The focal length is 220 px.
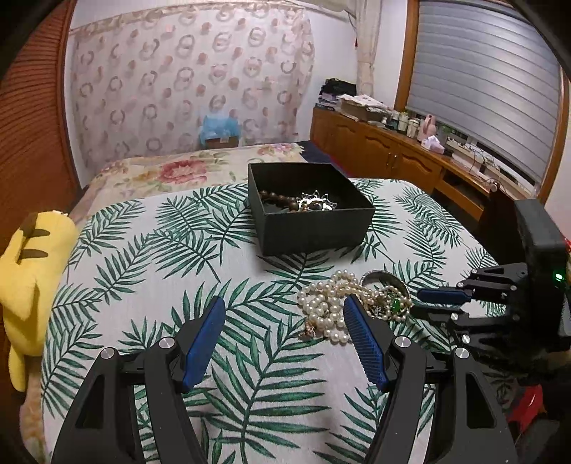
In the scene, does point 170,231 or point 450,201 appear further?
point 450,201

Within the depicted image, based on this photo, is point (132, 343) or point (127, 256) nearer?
point (132, 343)

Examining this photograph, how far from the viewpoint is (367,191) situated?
0.388 meters

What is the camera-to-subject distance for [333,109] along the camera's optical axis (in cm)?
181.2

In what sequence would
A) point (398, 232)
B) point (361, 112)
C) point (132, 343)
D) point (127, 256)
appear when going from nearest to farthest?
point (132, 343), point (127, 256), point (398, 232), point (361, 112)

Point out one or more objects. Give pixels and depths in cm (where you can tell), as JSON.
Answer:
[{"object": "silver brooch", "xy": [318, 203], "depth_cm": 30.6}, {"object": "brown bead bracelet", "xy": [277, 198]}, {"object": "yellow plush toy", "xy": [29, 278]}, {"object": "floral bed", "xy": [178, 168], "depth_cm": 103.9}, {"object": "green stone", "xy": [395, 305], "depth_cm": 18.7}, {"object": "black open box", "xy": [314, 232], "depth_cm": 22.9}]

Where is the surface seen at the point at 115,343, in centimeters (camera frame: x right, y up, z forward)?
(-15.0, -8.9, 13.5)

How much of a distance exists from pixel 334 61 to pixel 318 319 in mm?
2507

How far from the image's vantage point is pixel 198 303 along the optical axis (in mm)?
184

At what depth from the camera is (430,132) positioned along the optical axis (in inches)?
47.10

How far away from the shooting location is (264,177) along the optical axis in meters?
0.300

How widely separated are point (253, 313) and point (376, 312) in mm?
111

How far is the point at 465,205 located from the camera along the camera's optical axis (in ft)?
3.048

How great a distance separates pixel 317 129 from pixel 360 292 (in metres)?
2.248

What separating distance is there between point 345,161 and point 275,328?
6.255 feet

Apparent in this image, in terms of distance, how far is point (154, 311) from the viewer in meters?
0.169

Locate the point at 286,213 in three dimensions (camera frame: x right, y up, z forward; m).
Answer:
(0.001, 0.028, 0.203)

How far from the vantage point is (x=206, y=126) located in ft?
5.613
